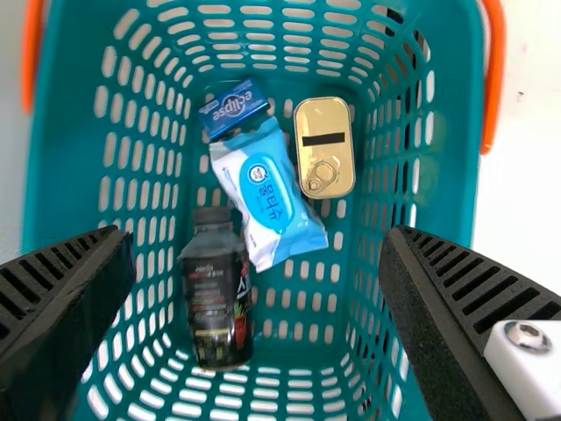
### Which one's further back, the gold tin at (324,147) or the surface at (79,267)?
gold tin at (324,147)

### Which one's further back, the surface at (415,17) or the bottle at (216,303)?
bottle at (216,303)

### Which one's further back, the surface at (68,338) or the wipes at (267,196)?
wipes at (267,196)

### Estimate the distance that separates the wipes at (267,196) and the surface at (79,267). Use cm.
25.1

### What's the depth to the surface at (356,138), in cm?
38.5

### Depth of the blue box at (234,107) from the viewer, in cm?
37.1

